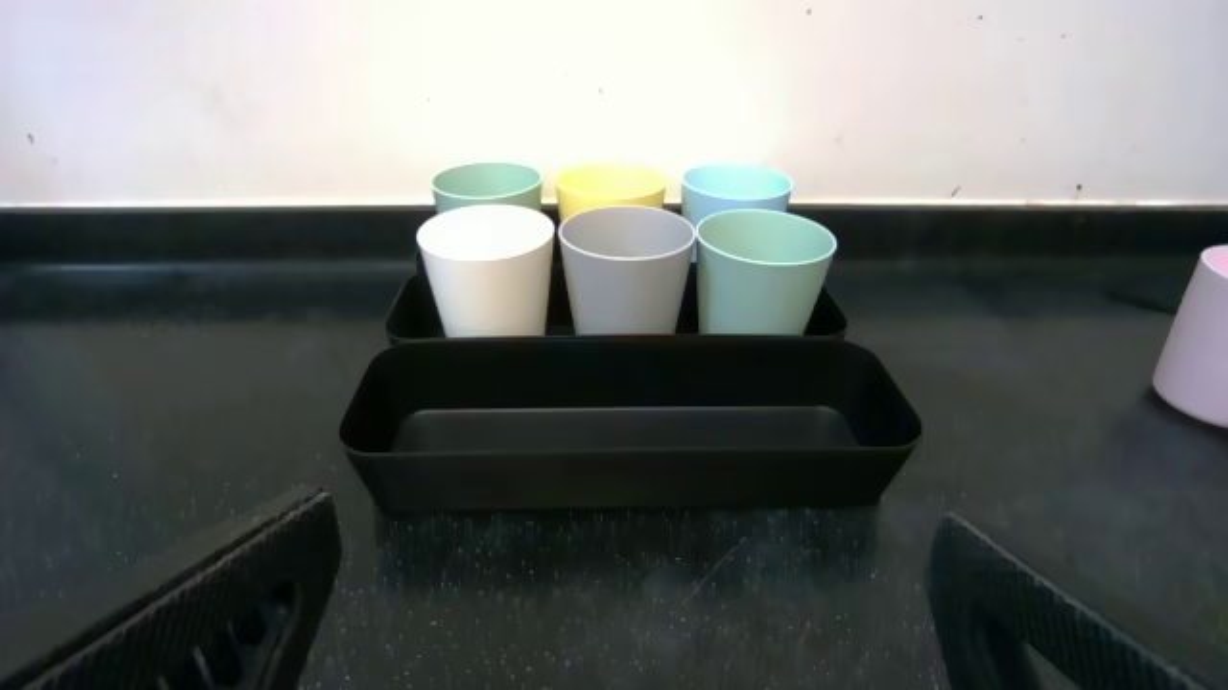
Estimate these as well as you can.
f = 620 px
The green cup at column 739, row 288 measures 6.6 cm across.
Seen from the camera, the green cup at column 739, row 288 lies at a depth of 32.8 cm.
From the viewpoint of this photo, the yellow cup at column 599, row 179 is 44.3 cm away.
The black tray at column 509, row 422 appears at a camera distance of 34.1 cm.
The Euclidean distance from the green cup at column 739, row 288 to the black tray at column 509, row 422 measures 14.3 cm.
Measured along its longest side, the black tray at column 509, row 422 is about 26.0 cm.
